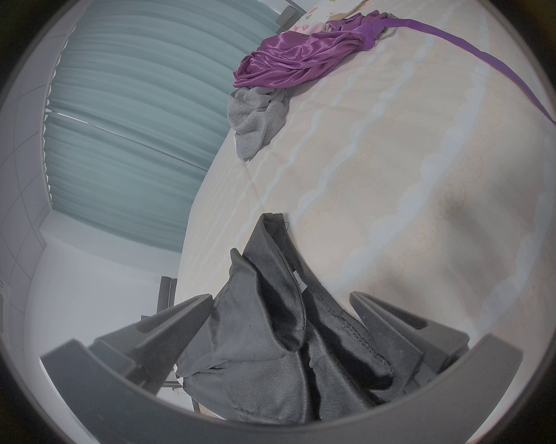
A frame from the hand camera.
**how far pixel 363,307 from pixel 154,168
Report lengths in cm.**
approx. 197.5 cm

**Find the depth of pixel 363,307. Report lengths in cm.**
approx. 6.8 cm

**How far away does pixel 265,260 sit from the point where this was shot? Report lengths in cm.**
approx. 13.7 cm

**Not the pixel distance, the real one: how far is pixel 204,152 from pixel 265,260? Report lengths in cm.**
approx. 163.7 cm

**what is distance of pixel 363,272 to the camera
Report lengths in cm.**
approx. 8.8 cm

